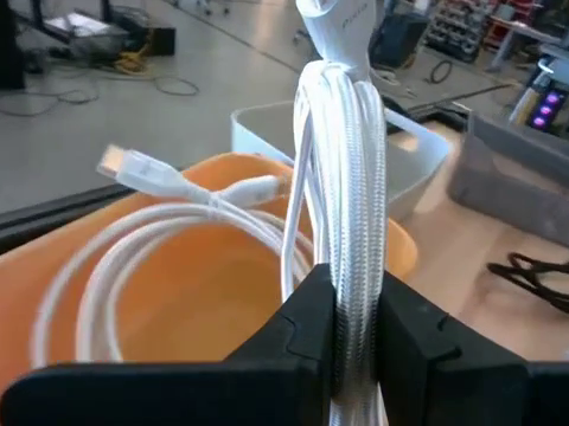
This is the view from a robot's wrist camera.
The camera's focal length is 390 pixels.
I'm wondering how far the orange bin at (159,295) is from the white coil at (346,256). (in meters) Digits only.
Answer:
0.19
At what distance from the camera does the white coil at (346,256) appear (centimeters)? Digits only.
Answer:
9
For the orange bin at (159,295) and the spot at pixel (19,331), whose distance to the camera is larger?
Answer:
orange bin at (159,295)
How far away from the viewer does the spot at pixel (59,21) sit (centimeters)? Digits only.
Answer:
268
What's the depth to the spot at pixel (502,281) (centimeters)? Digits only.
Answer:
35
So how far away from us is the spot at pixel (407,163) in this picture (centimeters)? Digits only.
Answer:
41
